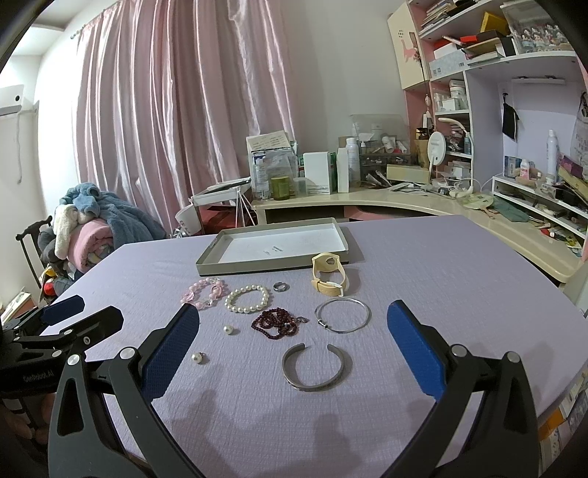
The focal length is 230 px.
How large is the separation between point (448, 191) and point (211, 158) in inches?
48.36

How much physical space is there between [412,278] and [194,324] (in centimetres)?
34.5

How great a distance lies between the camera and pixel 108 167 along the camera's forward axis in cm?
111.2

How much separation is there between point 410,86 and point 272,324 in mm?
1369

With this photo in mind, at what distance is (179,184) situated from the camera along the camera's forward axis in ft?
3.775

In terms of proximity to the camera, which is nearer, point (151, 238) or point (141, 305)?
point (141, 305)

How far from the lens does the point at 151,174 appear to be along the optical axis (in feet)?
3.778

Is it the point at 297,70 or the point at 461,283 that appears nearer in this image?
the point at 461,283

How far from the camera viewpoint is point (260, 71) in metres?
1.009

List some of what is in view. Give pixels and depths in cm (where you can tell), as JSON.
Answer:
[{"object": "dark red bead strand", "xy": [278, 323]}, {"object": "open silver cuff", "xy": [312, 368], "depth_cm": 21.8}, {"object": "grey tray", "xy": [272, 267], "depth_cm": 41.2}, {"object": "white pearl bracelet", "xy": [247, 299]}, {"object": "small ring", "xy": [281, 286]}, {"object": "cream watch", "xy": [328, 275], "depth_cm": 38.4}]

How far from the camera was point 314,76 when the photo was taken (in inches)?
40.78

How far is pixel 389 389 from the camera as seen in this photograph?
175mm

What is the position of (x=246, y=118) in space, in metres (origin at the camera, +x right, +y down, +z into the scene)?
(-0.266, -0.683, 1.138)

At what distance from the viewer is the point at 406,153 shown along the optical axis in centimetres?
107.8

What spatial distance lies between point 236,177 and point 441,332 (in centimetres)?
118.4

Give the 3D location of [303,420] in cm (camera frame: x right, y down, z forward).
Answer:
(0.9, 16.7, 16.0)

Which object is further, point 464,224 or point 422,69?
point 422,69

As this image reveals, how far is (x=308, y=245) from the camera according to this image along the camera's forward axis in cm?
50.1
